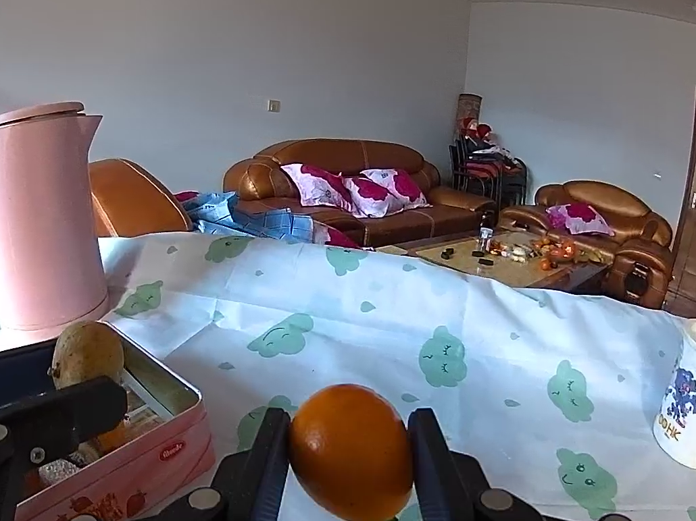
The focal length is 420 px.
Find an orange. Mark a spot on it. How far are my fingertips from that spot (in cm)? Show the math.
Where the fingertips would meet: pixel (349, 427), depth ≈ 12.9 cm
Orange: pixel (350, 455), depth ≈ 10.0 cm
Forward = object depth − fingertip depth = 10.0 − 12.9 = -2.9 cm
Right of the fingertips ≈ 0.0 cm
Down from the fingertips ≈ -0.1 cm
Total distance = √(forward² + right² + down²) = √((-2.9)² + 0.0² + (-0.1)²) = 2.9 cm
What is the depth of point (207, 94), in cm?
234.6
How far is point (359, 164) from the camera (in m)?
3.035
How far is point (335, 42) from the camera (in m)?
2.839
